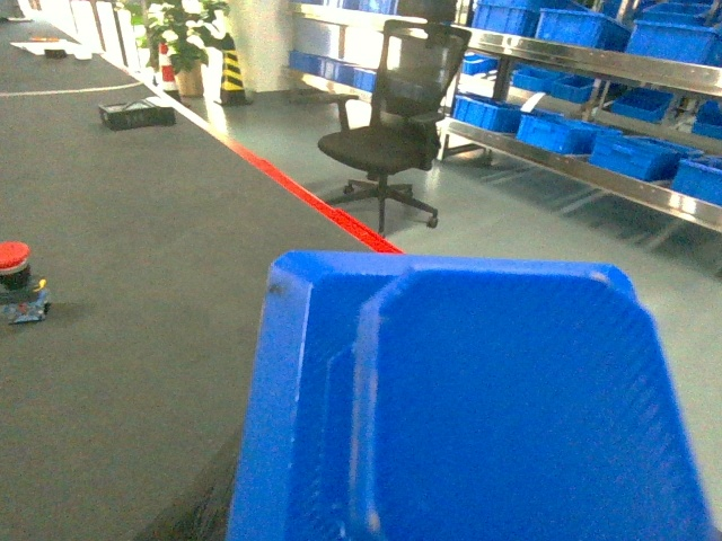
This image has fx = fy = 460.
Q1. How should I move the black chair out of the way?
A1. Hold it by the backrest or armrests and roll it slowly on its casters.

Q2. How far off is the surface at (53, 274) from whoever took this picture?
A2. around 54.5 cm

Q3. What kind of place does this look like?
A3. It looks like an indoor warehouse or workshop, with a grey floor and long metal racks.

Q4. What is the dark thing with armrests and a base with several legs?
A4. It is a black office swivel chair.

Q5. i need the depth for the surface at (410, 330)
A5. around 6.8 cm

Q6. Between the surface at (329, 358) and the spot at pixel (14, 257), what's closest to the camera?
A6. the surface at (329, 358)

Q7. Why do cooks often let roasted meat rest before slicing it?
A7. Resting helps the meat keep more of its juices when it is cut.

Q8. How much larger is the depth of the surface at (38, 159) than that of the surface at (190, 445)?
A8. around 47.6 cm

